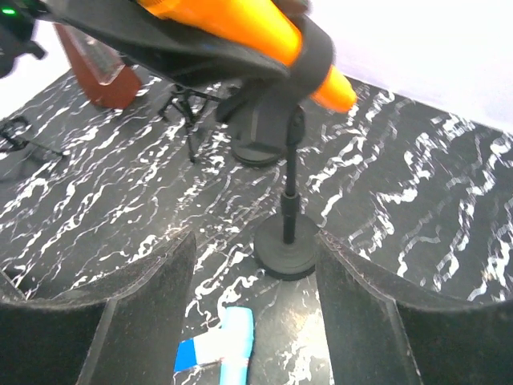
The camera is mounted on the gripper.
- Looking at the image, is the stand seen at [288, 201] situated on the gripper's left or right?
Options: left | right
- right
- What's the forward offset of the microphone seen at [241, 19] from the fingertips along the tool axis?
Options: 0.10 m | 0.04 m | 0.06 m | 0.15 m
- 0.10 m
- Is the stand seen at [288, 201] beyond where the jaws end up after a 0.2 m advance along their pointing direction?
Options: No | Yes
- No
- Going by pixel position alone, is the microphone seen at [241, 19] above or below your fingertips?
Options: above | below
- above
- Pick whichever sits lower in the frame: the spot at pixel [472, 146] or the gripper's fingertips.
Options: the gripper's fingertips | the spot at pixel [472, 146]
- the gripper's fingertips
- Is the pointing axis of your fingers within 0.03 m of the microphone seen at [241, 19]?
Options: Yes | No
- No
